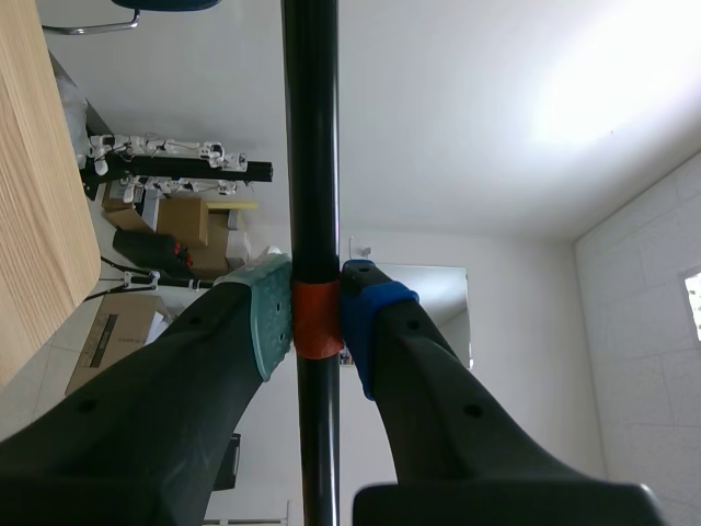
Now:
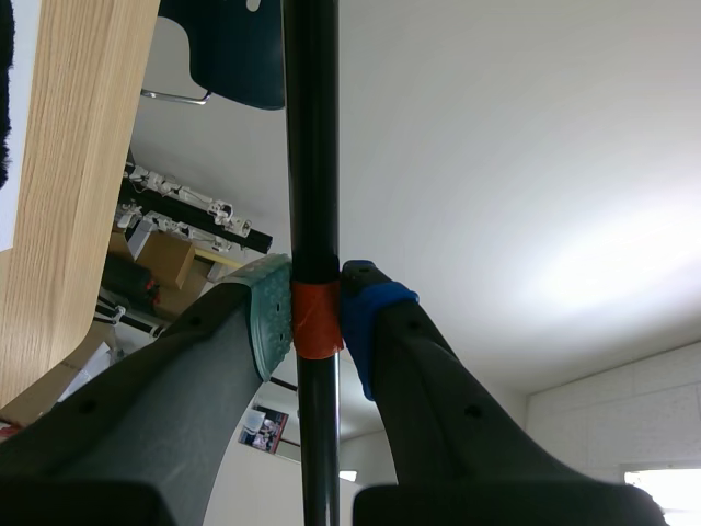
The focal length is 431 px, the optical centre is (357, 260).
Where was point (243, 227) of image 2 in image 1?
[239, 161]
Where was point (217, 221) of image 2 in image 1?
[212, 164]
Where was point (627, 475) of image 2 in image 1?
[687, 281]
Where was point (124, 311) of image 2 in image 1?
[159, 275]
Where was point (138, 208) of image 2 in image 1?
[136, 179]
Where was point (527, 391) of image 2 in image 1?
[570, 238]
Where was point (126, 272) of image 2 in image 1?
[150, 243]
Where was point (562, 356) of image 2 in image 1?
[596, 190]
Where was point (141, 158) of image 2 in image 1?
[118, 126]
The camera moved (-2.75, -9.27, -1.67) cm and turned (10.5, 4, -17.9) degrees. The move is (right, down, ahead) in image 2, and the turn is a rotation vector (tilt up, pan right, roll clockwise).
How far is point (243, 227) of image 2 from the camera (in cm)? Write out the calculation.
Same point in image 1: (239, 161)
Lens distortion: small
Without the rotation = (239, 161) rotated by (-10.5, -4, 17.9) degrees = (235, 204)
Shift in y = 204 - 227 = -23 px
Pixels from centre = 204 - 260 = -56 px
Depth = (focal length · move down - pixels from centre · move ahead) / shift = (431 · (-9.27) - (-56) · (-1.67)) / (-23) = (-3995.37 - 93.52) / (-23) = -4088.89 / (-23) = 177.8 cm
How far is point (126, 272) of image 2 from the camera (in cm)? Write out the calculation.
Same point in image 1: (150, 243)
Lens distortion: small
Without the rotation = (150, 243) rotated by (-10.5, -4, 17.9) degrees = (117, 252)
Shift in y = 252 - 272 = -20 px
Pixels from centre = 252 - 260 = -8 px
Depth = (focal length · move down - pixels from centre · move ahead) / shift = (431 · (-9.27) - (-8) · (-1.67)) / (-20) = (-3995.37 - 13.36) / (-20) = -4008.73 / (-20) = 200.4 cm
